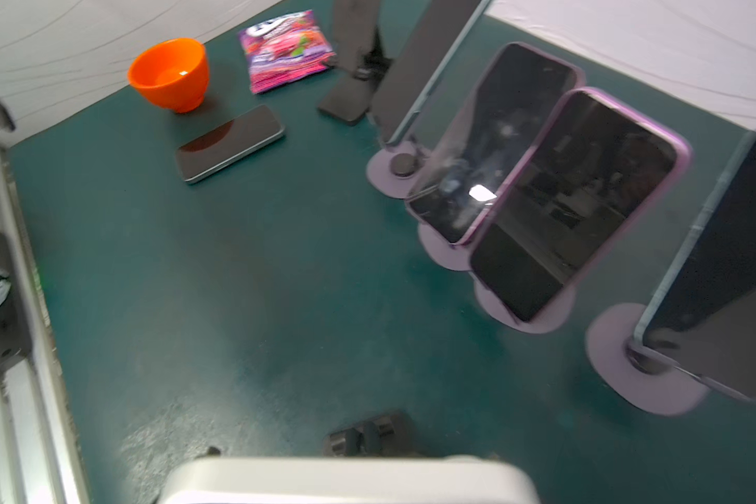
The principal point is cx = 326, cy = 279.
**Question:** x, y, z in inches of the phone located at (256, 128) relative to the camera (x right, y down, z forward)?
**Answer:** (-5.0, -7.4, 18.9)

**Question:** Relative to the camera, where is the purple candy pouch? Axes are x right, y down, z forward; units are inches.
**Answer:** (-3.7, -12.7, 21.0)

